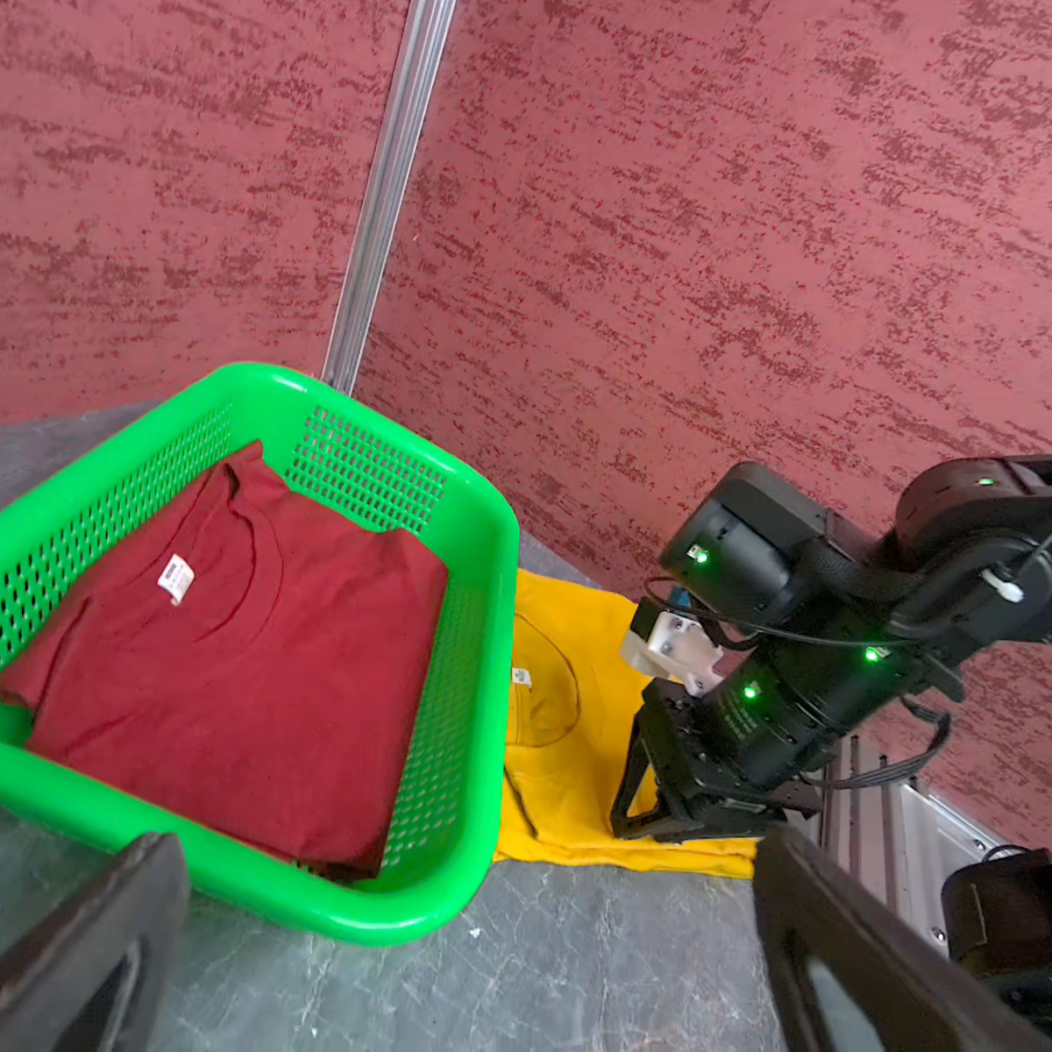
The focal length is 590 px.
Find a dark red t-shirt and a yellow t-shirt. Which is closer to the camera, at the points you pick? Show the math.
Dark red t-shirt: pixel (234, 703), depth: about 34.8 cm
Yellow t-shirt: pixel (579, 688), depth: about 49.7 cm
Comparison: 34.8 < 49.7
Closer: dark red t-shirt
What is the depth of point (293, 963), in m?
0.288
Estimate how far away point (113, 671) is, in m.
0.320
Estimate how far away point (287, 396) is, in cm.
50.6
